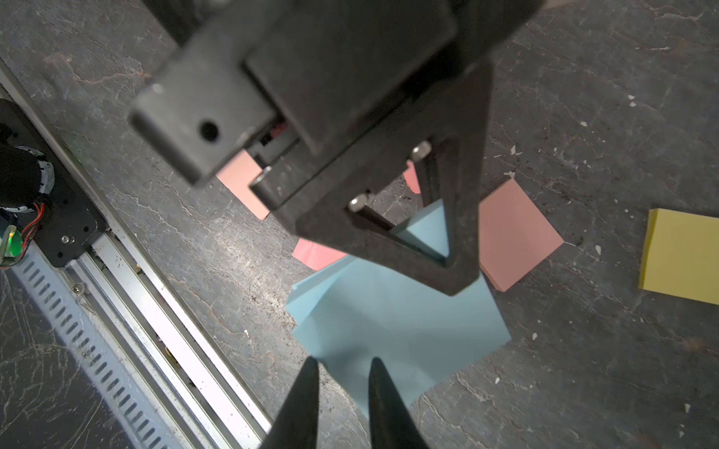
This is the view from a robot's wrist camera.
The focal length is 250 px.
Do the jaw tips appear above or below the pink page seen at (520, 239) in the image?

Below

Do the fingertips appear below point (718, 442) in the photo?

No

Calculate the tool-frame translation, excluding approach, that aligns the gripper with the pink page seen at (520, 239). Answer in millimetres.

Right by 175 mm, then down by 38 mm

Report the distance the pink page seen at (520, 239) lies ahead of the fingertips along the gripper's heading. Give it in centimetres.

About 16.2 cm

